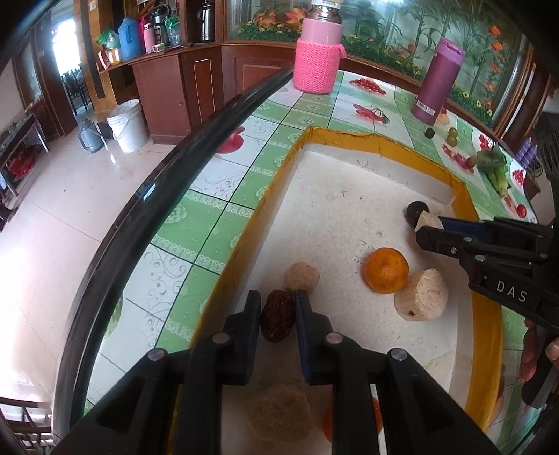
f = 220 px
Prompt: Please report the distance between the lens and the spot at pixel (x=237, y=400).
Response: 9.9 cm.

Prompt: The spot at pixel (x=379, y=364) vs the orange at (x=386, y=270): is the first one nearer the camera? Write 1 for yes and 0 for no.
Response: 1

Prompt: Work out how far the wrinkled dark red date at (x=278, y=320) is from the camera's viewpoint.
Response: 11.2 cm.

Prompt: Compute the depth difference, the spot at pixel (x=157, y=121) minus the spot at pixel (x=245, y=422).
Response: 110.5 cm.

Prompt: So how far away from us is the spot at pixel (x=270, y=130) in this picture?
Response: 23.1 cm.

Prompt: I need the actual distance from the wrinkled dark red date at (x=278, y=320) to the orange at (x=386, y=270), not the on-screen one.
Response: 7.4 cm.

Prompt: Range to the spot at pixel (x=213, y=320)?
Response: 9.5 cm.

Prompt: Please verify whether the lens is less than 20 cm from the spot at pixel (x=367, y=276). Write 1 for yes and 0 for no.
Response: 1

